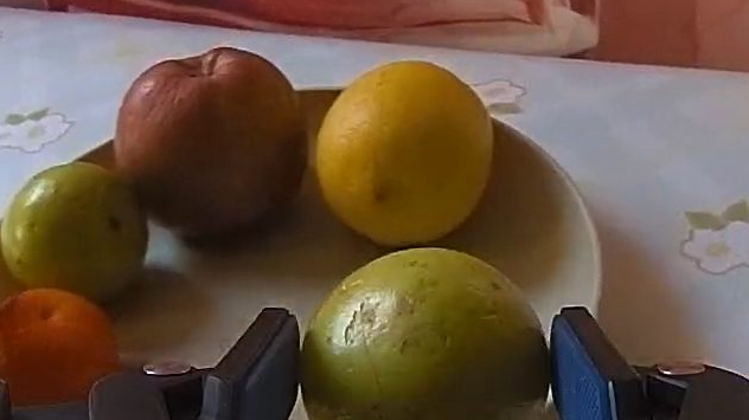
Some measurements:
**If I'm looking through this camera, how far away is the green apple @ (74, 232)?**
0.249m

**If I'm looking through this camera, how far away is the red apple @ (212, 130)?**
0.269m

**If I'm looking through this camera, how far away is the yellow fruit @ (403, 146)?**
0.258m

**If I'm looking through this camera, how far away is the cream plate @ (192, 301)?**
0.271m

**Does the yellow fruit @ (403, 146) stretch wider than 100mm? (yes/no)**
No

